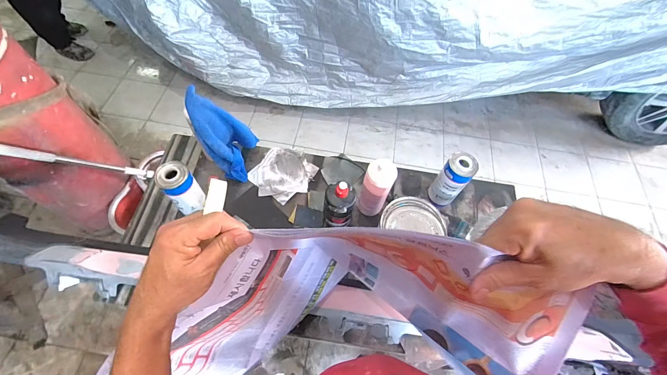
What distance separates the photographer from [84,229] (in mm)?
1603

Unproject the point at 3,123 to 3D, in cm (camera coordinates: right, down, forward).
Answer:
(-102.8, -19.9, 97.4)

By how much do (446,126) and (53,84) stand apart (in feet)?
7.09

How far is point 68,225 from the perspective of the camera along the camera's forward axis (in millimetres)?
1598

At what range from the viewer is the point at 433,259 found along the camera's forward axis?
350 millimetres

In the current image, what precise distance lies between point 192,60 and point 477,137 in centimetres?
197.9

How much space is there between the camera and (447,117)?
229.5 centimetres

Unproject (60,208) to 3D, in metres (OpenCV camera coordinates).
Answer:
(-1.143, 0.086, 1.306)

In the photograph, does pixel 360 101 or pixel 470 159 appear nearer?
pixel 470 159

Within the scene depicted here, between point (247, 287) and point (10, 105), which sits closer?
point (247, 287)

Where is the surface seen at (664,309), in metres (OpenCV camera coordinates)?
(0.265, 0.098, 0.248)

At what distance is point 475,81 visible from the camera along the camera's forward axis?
1894mm

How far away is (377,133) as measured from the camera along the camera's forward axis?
211.6 cm

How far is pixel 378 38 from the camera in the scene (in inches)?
65.19

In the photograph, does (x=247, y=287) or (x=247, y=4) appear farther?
(x=247, y=4)

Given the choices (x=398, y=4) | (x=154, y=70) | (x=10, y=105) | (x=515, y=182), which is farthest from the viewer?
(x=154, y=70)

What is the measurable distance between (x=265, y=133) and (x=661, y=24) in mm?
2441

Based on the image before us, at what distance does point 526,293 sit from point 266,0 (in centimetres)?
186.5

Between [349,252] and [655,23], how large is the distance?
247.9 cm

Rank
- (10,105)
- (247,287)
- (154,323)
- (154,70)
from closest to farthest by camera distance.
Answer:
(154,323)
(247,287)
(10,105)
(154,70)

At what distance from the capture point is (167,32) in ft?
5.55

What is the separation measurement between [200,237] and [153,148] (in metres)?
1.87

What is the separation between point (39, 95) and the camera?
1042 millimetres
